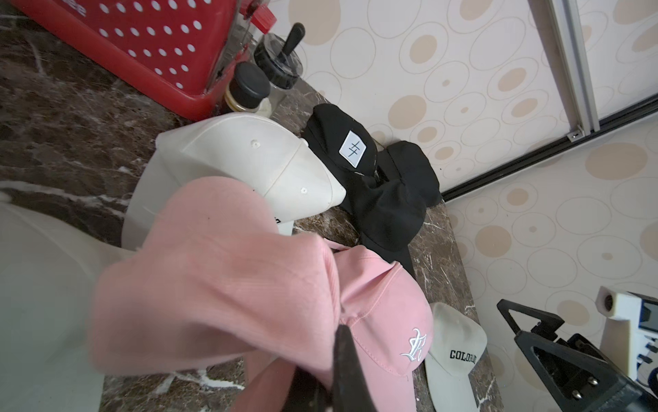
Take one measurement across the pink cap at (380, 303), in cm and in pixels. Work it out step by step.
Actual size ≈ 20.6 cm
Opposite edges: (357, 246), (413, 382)
Size in the image = √((413 - 357)² + (382 - 246)²) = 147 px
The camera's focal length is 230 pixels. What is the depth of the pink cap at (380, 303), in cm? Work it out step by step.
Depth = focal length × actual size / size in the image = 230 × 20.6 / 147 = 32.2 cm
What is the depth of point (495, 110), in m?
0.644
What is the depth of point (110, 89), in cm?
24.7
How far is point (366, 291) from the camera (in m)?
0.315
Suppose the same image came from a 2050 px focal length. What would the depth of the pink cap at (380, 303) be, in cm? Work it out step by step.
Depth = focal length × actual size / size in the image = 2050 × 20.6 / 147 = 287.3 cm
